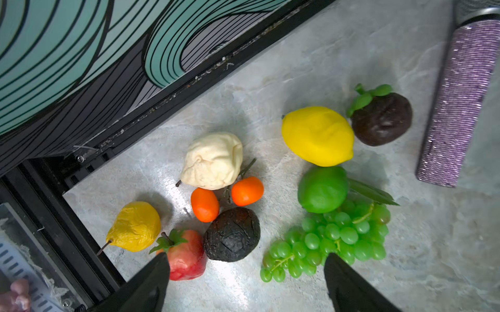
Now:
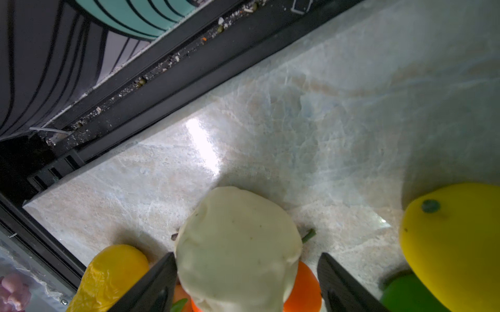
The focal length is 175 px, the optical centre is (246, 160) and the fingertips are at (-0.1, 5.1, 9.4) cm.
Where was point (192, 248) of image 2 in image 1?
[195, 147]
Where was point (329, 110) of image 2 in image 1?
[244, 97]
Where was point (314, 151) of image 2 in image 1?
[243, 115]
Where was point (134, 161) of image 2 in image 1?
[155, 138]
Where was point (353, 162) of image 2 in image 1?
[260, 117]
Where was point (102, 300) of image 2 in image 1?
[133, 222]
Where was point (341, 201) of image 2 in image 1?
[262, 138]
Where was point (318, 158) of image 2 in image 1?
[246, 118]
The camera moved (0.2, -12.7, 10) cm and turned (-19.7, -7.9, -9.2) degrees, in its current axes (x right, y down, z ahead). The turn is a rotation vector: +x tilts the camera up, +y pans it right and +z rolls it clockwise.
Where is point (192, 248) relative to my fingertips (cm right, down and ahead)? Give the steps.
Match in image 1: (195, 147)
Lens distortion: small
Corrected for the turn = (195, 147) rotated by (19.7, 7.9, 9.2) degrees = (225, 77)
Disparity in y = 77 - 248 = -171 px
Pixels from centre = 77 - 160 = -83 px
Depth = (focal length * move down - pixels from centre * move ahead) / disparity = (175 * (-12.7) - (-83) * 10) / (-171) = (-2222.5 - (-830)) / (-171) = -1392.5 / (-171) = 8.1 cm
Right of the camera: about -2.5 cm
Down from the camera: about 3.8 cm
Offset = (right, down, depth) - fingertips = (-2.5, 3.8, 8.1) - (-0.1, 5.1, 9.4) = (-2.4, -1.3, -1.3) cm
Would the fingertips close on that exact spot? maybe
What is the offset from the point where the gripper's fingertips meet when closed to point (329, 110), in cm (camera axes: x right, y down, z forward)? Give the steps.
Match in image 1: (244, 97)
Lens distortion: small, but non-square pixels can throw off triangulation
Depth by eye: about 9.5 cm
Right of the camera: about 4.5 cm
Down from the camera: about -2.5 cm
Offset = (right, down, depth) - fingertips = (4.5, -2.5, 9.5) - (-0.1, 5.1, 9.4) = (4.6, -7.6, 0.1) cm
Would the fingertips close on that exact spot? no
